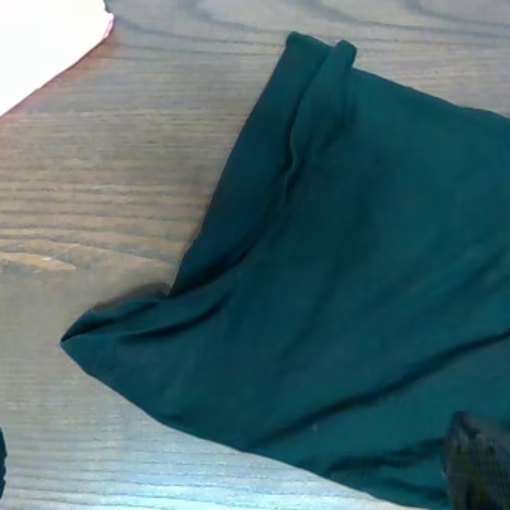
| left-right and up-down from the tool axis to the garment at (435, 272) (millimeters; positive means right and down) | [+168, +94] |
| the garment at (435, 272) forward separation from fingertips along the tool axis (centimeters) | 25.9 |
